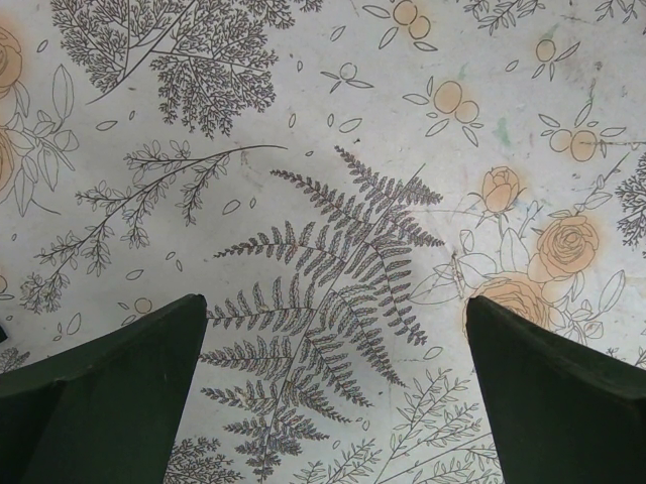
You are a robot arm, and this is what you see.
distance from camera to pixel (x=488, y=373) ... 12.7 centimeters
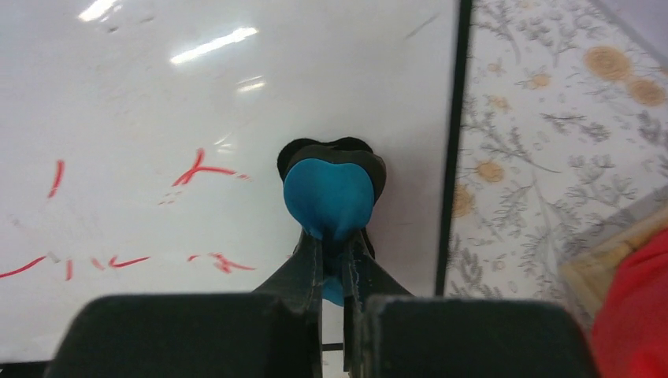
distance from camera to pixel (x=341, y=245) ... 11.5 centimeters
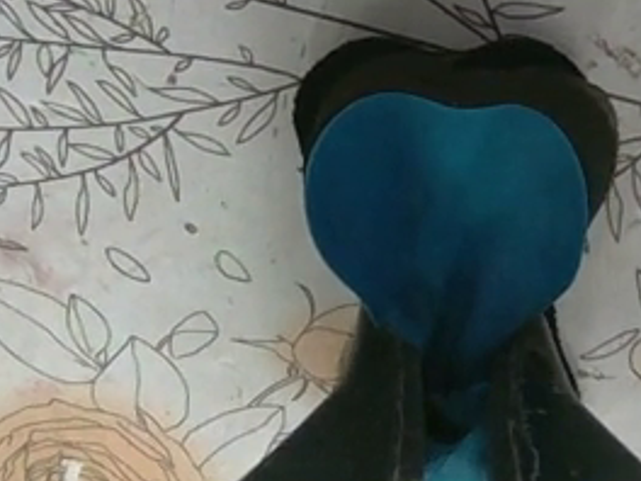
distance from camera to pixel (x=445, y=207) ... 11.3 centimeters
